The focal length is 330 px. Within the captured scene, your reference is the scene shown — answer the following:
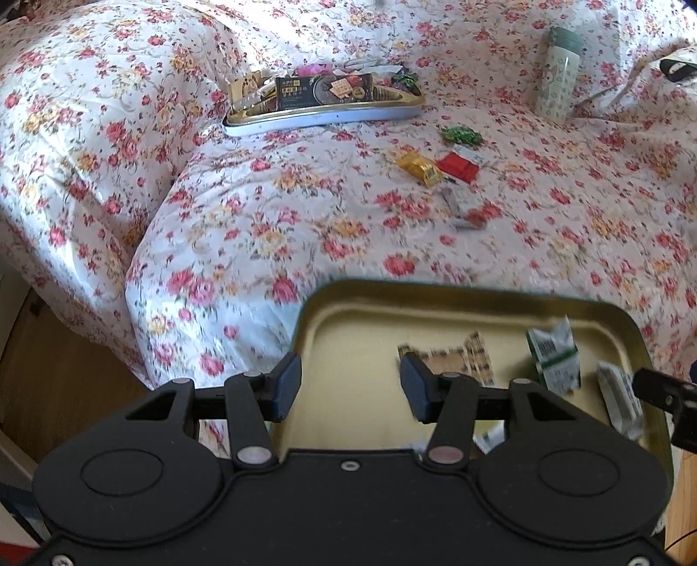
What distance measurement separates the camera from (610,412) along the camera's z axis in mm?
190

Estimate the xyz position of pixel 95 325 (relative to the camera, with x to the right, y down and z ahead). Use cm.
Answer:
(-35.3, 5.7, 34.4)

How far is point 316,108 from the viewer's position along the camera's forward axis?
0.41 m

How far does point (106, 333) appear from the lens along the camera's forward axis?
0.34m

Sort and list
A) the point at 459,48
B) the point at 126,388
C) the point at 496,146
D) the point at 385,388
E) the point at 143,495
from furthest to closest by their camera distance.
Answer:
the point at 126,388 → the point at 459,48 → the point at 496,146 → the point at 385,388 → the point at 143,495

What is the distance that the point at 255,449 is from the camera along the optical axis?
6.1cm

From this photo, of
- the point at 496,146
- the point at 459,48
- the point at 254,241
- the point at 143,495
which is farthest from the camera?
the point at 459,48

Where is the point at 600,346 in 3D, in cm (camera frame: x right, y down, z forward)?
(23.0, 5.8, 23.1)

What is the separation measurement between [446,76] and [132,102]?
539mm

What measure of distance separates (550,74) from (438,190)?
386 mm

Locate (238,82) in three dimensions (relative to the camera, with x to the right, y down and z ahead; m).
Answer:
(-0.178, -0.319, 0.421)

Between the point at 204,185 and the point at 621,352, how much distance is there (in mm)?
501

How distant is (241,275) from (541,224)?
0.30 meters

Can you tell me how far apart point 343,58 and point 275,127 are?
250mm

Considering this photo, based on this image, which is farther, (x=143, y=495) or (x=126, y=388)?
(x=126, y=388)

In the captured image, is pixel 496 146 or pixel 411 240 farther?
pixel 496 146

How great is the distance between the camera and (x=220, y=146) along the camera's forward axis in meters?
0.42

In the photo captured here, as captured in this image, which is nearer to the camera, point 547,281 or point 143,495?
point 143,495

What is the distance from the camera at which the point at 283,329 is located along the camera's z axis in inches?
10.61

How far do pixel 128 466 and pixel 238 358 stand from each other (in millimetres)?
235

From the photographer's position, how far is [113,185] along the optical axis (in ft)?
0.99

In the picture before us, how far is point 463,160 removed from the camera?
1.131 feet

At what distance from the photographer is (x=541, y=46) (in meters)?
0.41
